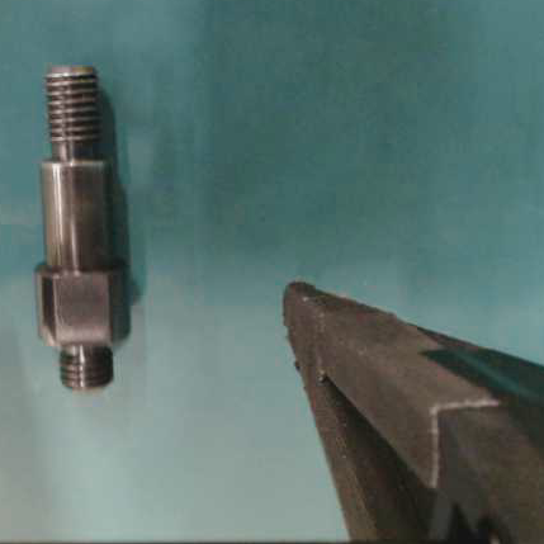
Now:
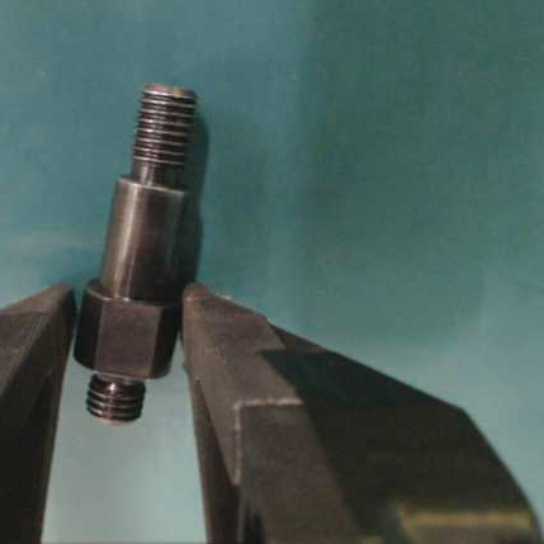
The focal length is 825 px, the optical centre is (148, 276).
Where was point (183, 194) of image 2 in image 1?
[103, 164]
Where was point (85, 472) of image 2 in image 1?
[24, 438]
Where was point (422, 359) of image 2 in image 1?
hidden
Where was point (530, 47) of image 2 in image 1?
[430, 31]
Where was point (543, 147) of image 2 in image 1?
[446, 125]
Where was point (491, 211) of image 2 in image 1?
[400, 185]
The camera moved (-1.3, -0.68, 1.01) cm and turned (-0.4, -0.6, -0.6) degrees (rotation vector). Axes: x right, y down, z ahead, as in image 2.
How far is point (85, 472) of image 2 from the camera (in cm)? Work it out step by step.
Same point in image 1: (24, 438)
Lens distortion: small
With the camera's turn undone = (24, 438) rotated by (0.4, 0.6, 0.6) degrees = (31, 431)
Shift in x = 31 - 85 = -54 px
Pixels from centre = 31 - 148 = -117 px
Depth = (focal length * move right - pixels from centre * move ahead) / shift = (825 * (-1.3) - (-117) * 1.01) / (-54) = (-1072.5 - (-118.17)) / (-54) = -954.33 / (-54) = 17.7 cm
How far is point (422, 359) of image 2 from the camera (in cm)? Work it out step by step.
Same point in image 1: hidden, so can't triangulate
Depth by eye: about 17.3 cm
